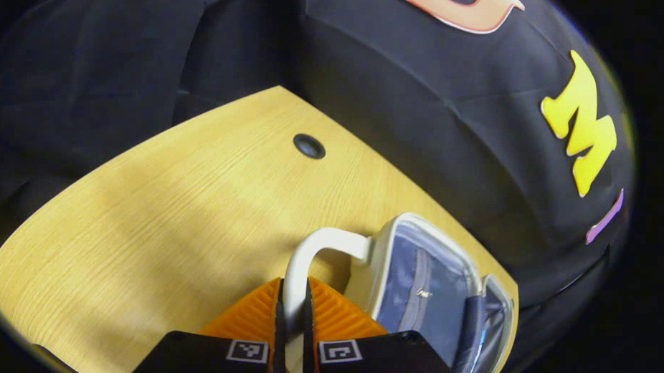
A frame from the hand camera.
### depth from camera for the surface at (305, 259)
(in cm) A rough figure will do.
14

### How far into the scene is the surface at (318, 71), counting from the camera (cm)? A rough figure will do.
36

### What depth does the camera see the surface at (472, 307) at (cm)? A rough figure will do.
20

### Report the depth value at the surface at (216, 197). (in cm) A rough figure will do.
17

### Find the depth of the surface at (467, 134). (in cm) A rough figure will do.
37

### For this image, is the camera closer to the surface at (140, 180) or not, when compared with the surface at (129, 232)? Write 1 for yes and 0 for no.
0

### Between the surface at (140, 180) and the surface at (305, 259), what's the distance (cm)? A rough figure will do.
14

